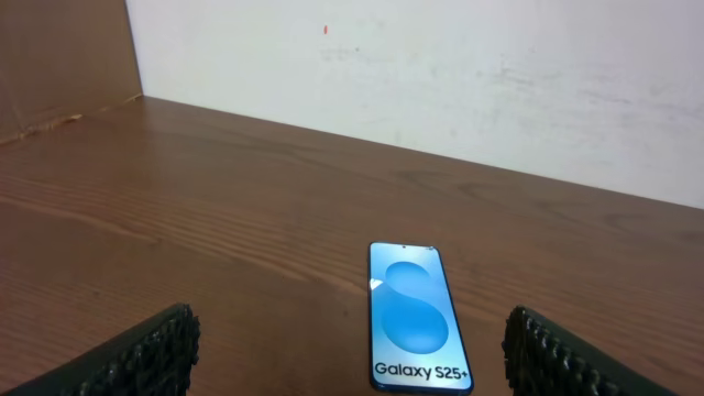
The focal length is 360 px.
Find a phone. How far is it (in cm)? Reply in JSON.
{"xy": [419, 363], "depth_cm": 26.3}
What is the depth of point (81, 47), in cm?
54.1
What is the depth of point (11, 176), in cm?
40.8
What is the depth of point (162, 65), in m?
0.637
